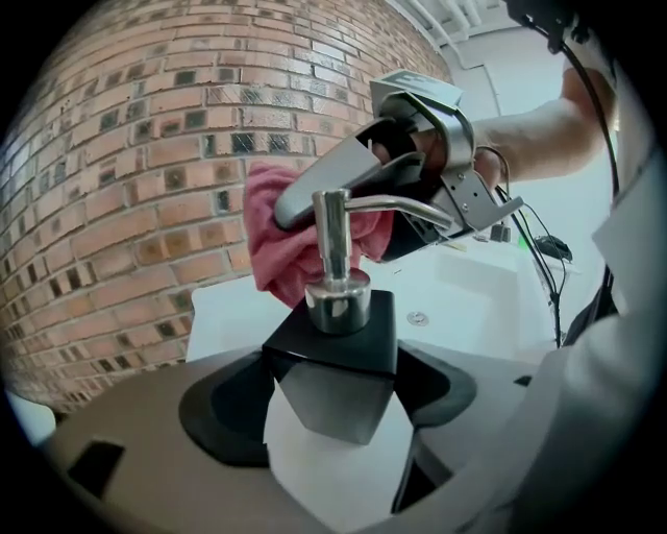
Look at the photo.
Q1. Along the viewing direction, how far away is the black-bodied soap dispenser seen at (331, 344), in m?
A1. That's 0.082 meters.

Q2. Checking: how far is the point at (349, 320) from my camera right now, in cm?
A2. Roughly 8.5 centimeters from the viewpoint.

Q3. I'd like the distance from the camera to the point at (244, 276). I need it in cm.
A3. Roughly 34.0 centimeters.

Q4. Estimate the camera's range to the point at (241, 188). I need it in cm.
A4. 28.6 centimeters from the camera.

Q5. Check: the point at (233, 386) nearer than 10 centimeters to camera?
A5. yep

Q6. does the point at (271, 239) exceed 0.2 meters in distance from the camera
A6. nope

